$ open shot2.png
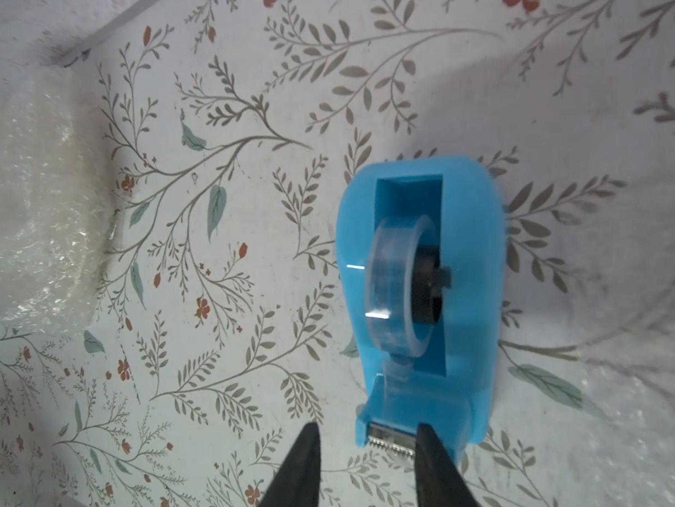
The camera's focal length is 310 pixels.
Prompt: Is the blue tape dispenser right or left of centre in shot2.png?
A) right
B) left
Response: A

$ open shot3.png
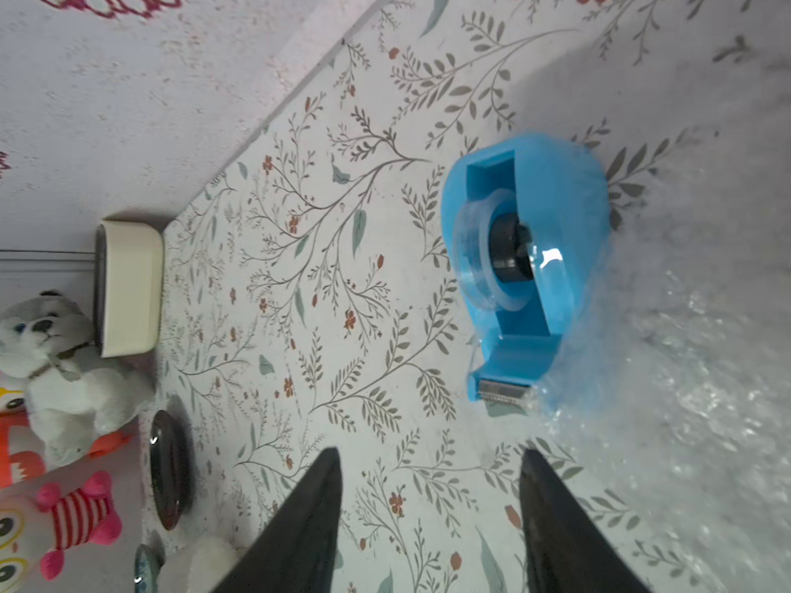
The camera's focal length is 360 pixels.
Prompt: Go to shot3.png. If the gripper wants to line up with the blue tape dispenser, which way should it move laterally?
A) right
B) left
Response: A

